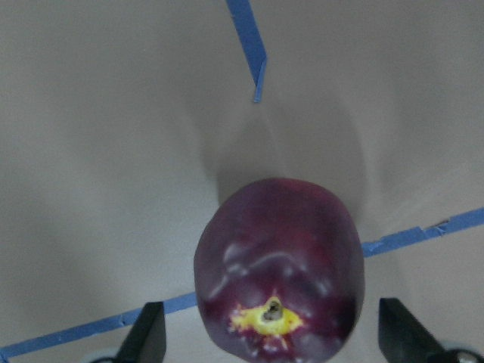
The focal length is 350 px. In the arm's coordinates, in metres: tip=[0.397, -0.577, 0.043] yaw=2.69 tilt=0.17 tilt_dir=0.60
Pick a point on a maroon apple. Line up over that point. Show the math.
Maroon apple: pixel (280, 276)
Where the gripper would land: (269, 308)
Error right in the image ~ 0.004 m
Error up in the image ~ 0.033 m
Image right, in the arm's axes = (cos(yaw), sin(yaw)) = (cos(2.69), sin(2.69)) = (-0.900, 0.436)
Image up, in the arm's axes = (-sin(yaw), cos(yaw)) = (-0.436, -0.900)
Move = error right * image right + error up * image up = 0.004 * (-0.900, 0.436) + 0.033 * (-0.436, -0.900) = (-0.018, -0.028) m
Goal = tip + move = (0.397, -0.577) + (-0.018, -0.028) = (0.379, -0.605) m
Length of the move = sqrt((-0.018)**2 + (-0.028)**2) = 0.033 m
Lined up before moving (within 0.02 m)? 0.033 >= 0.02, so no
